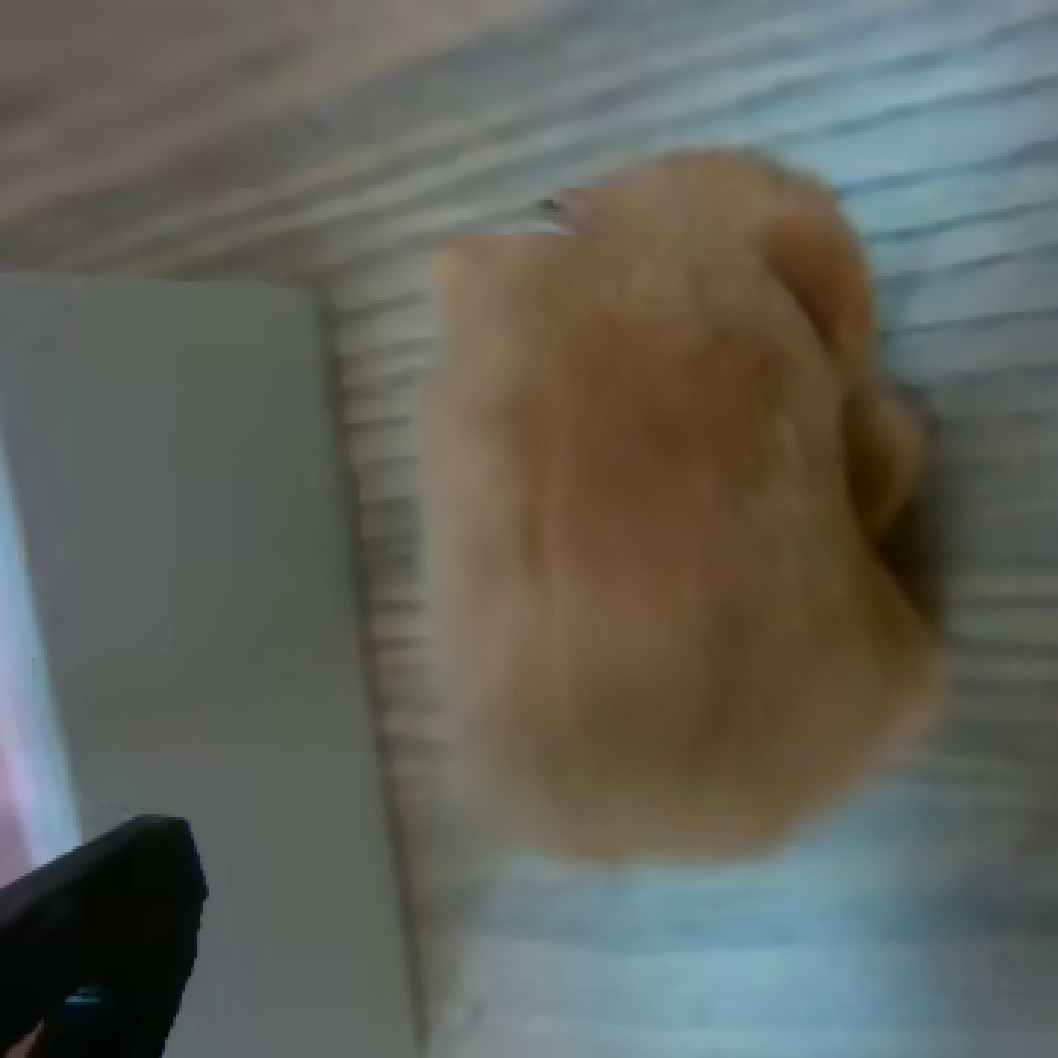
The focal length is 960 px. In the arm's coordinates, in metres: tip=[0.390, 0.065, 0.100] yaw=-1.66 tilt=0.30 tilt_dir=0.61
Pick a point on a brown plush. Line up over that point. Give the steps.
Brown plush: pixel (689, 648)
Spot straight below the gripper: (683, 749)
Offset right in the image ≈ 0.001 m
Offset up in the image ≈ 0.013 m
Image right, in the arm's axes = (cos(yaw), sin(yaw)) = (cos(-1.66), sin(-1.66)) = (-0.089, -0.996)
Image up, in the arm's axes = (-sin(yaw), cos(yaw)) = (0.996, -0.089)
Move = offset right · image right + offset up · image up = 0.001 · (-0.089, -0.996) + 0.013 · (0.996, -0.089) = (0.013, -0.002) m
Target = tip + move = (0.390, 0.065) + (0.013, -0.002) = (0.403, 0.063) m
Distance to move = √(0.013² + (-0.002)²) = 0.013 m
Lined up already (within 0.02 m)? 0.013 < 0.02, so yes
